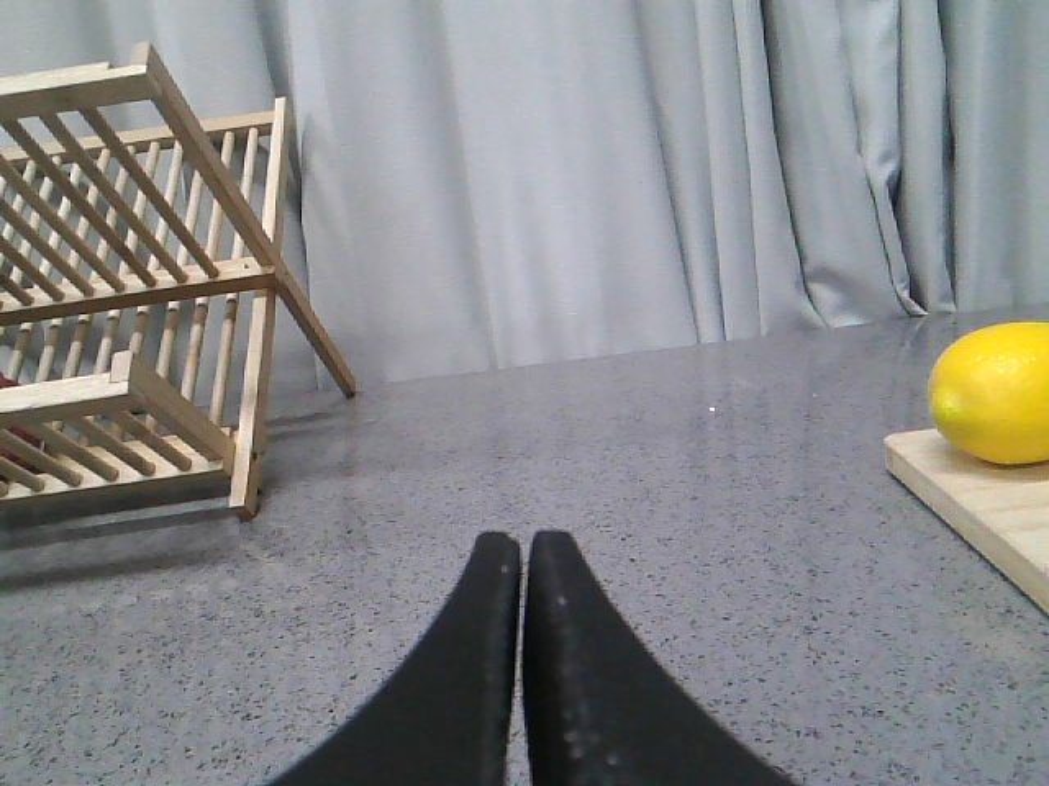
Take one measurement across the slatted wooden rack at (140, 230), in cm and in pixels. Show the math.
True size ≈ 24.2 cm
Opposite edges: (177, 87), (177, 492)
Apparent size = 492 − 87 = 405 px
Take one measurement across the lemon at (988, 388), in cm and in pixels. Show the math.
True size ≈ 6.1 cm
Opposite edges: (988, 328), (988, 460)
Apparent size = 460 − 328 = 132 px
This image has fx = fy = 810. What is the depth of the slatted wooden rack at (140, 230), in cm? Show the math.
Distance = focal length × true size ÷ apparent size = 810 × 24.2 ÷ 405 = 48.4 cm
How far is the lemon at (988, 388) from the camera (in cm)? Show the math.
Distance = focal length × true size ÷ apparent size = 810 × 6.1 ÷ 132 = 37.4 cm
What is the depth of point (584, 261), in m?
0.764
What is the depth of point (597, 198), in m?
0.743
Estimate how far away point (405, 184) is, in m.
0.750
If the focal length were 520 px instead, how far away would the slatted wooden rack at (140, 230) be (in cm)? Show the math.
Distance = focal length × true size ÷ apparent size = 520 × 24.2 ÷ 405 = 31.1 cm
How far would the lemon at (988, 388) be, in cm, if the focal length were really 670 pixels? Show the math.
Distance = focal length × true size ÷ apparent size = 670 × 6.1 ÷ 132 = 31.0 cm
